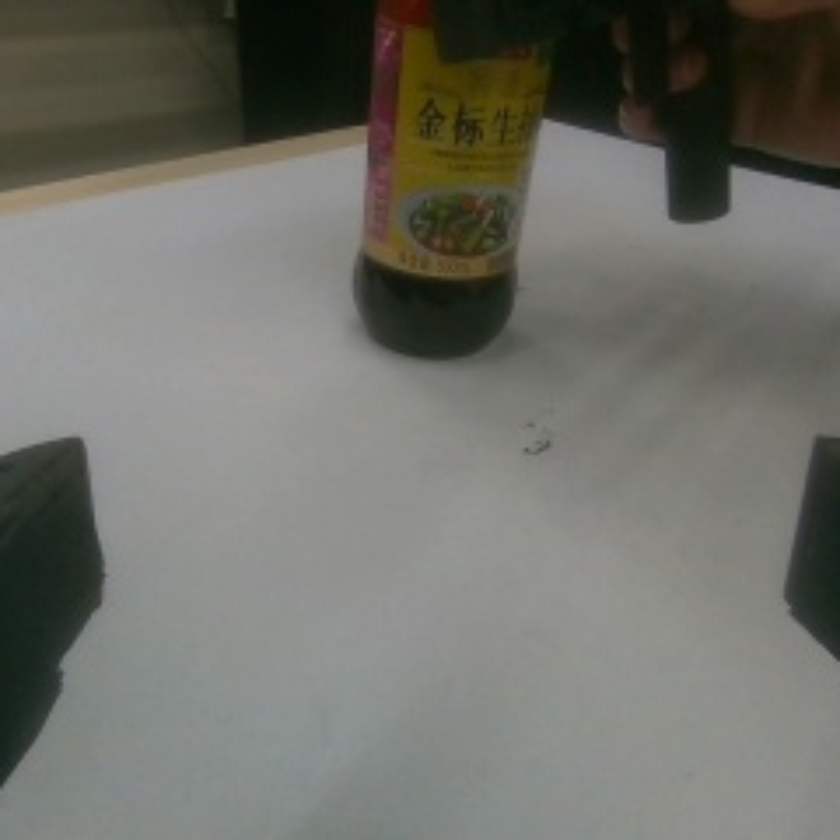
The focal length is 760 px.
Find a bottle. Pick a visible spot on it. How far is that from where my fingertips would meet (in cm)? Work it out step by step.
Where the fingertips would meet: pixel (433, 464), depth ≈ 11.2 cm
Bottle: pixel (453, 113), depth ≈ 24.3 cm
Forward = object depth − fingertip depth = 24.3 − 11.2 = 13.1 cm
Right of the fingertips ≈ 1.9 cm
Down from the fingertips ≈ -10.5 cm
Distance = √(forward² + right² + down²) = √(13.1² + 1.9² + (-10.5)²) = 16.9 cm
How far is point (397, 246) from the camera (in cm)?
27.3
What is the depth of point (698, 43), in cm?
25.9
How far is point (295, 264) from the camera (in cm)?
36.6
